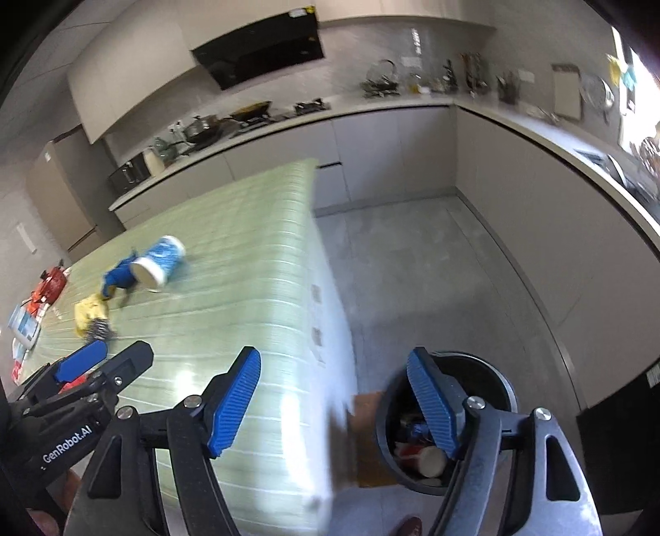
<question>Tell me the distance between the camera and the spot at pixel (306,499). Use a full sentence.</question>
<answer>The spot at pixel (306,499) is at a depth of 154 millimeters.</answer>
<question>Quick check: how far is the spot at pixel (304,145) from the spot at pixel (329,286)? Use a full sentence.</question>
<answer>Between the spot at pixel (304,145) and the spot at pixel (329,286), the distance is 1162 millimeters.</answer>
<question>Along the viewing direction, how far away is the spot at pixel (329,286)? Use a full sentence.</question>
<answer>From the lens, the spot at pixel (329,286) is about 788 millimeters away.</answer>
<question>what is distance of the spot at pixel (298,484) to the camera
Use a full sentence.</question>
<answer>The spot at pixel (298,484) lies at roughly 162 millimeters from the camera.</answer>
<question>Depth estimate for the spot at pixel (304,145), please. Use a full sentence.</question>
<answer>In this image, the depth of the spot at pixel (304,145) is roughly 1479 millimeters.</answer>
